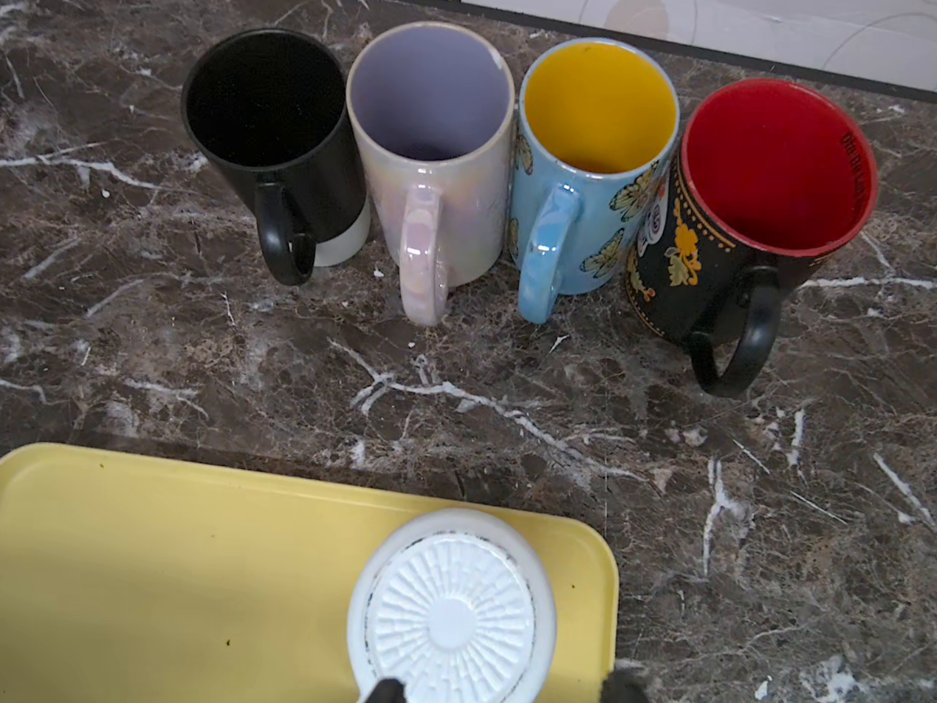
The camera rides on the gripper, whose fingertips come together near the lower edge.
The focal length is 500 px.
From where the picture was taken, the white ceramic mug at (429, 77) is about 28 cm away.
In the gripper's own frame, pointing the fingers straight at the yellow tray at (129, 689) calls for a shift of 21 cm left and 16 cm down.
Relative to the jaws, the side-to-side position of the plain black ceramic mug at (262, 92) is 14 cm left.
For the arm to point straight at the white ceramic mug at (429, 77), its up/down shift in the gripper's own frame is 12 cm up.
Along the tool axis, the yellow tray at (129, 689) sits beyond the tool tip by 12 cm.
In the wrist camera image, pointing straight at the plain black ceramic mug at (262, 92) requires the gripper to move up.
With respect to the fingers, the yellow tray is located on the left.
